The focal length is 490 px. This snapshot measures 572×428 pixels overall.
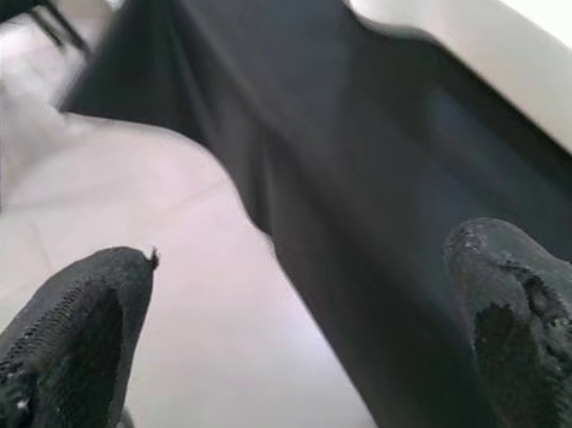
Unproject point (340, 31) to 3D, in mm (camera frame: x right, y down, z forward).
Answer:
(30, -103, 273)

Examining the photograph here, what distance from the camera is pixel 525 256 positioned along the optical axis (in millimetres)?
81

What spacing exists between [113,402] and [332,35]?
241 mm

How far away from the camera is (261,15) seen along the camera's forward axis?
294 mm

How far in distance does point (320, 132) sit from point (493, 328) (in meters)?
0.165

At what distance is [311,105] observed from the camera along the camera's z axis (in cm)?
24.6

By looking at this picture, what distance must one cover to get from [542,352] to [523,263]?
0.015m

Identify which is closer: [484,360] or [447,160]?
[484,360]

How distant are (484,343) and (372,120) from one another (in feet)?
0.533

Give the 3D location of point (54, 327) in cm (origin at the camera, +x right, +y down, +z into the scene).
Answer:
(-3.3, 1.6, 6.8)

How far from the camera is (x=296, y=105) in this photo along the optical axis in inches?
9.75

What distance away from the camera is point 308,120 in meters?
0.241

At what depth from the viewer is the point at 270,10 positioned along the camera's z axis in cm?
29.5

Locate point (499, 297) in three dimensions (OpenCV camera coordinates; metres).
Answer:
(0.034, 0.013, 0.080)

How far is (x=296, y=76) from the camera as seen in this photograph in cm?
25.8

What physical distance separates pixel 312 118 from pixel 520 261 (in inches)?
6.77

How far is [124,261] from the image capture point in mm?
88

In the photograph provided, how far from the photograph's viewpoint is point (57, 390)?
0.208 feet

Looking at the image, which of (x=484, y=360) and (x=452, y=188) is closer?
(x=484, y=360)
